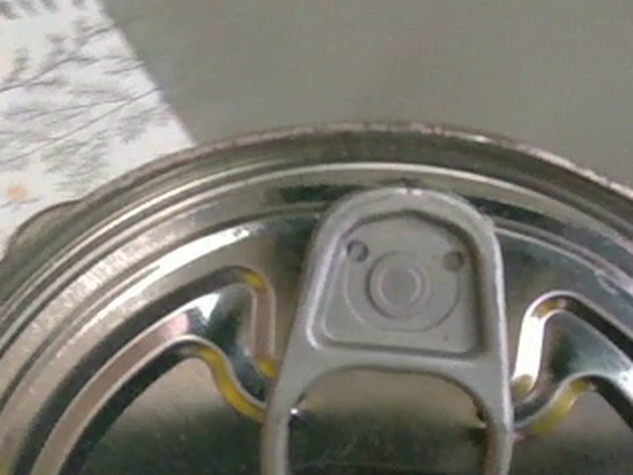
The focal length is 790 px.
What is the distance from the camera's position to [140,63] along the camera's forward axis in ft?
1.790

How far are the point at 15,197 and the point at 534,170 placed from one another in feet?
1.532

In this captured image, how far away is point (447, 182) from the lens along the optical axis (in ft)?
0.259

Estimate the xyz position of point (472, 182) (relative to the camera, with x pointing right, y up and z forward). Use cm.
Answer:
(1.6, 0.5, 7.9)

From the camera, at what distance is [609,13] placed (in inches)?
8.14

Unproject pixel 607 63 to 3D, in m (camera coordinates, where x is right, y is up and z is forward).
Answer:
(0.079, 0.047, 0.214)

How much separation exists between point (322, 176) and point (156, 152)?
463 mm

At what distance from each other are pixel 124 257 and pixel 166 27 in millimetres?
419

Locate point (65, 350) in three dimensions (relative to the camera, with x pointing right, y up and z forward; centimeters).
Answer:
(-2.3, -1.1, 7.4)

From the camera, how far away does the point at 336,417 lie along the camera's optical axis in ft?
0.235

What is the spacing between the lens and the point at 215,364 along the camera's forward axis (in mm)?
76

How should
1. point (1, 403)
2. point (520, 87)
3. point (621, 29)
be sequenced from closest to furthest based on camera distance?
point (1, 403), point (621, 29), point (520, 87)

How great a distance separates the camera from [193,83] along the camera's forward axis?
1.584 ft

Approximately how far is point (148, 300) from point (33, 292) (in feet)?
0.034

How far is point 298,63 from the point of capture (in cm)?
36.0

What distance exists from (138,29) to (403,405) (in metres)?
0.482

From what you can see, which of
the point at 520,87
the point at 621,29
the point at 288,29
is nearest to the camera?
the point at 621,29

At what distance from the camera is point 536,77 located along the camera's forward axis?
0.239m

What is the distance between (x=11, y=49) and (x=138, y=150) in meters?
0.104

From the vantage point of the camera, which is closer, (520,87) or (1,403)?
(1,403)

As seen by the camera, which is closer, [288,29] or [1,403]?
[1,403]

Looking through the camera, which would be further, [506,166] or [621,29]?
[621,29]

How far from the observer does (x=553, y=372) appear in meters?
0.073
